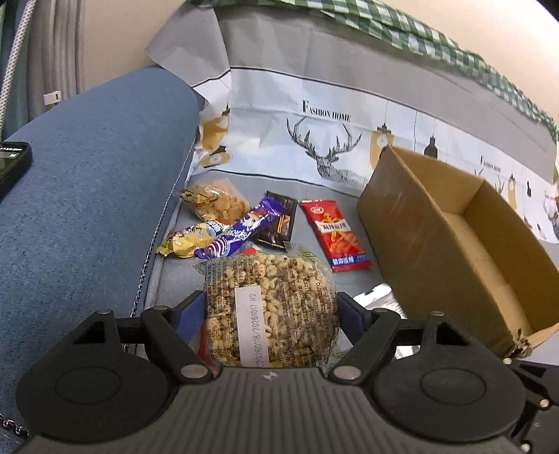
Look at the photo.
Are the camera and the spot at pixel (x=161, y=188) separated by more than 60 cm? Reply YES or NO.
NO
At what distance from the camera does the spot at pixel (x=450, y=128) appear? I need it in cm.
57.5 cm
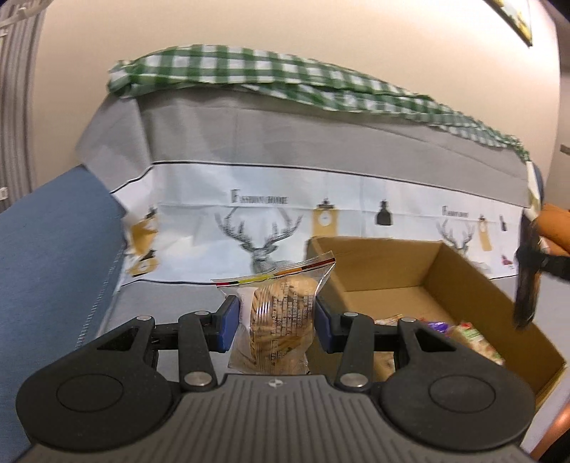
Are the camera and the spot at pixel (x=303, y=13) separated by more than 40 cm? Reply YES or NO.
YES
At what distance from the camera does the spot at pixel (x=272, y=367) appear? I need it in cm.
12.8 cm
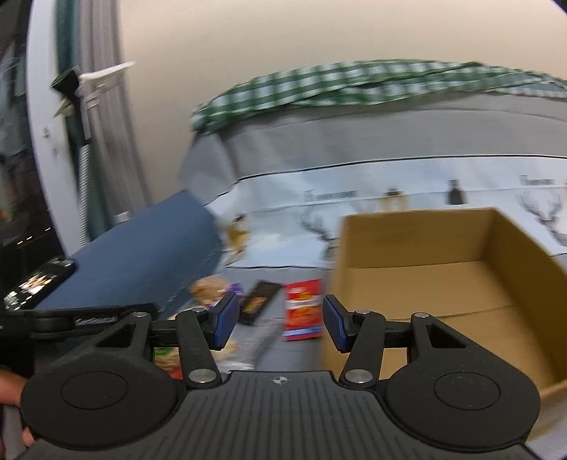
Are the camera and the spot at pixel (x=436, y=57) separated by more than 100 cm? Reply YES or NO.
NO
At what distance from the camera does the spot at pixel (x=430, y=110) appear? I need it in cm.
53.9 cm
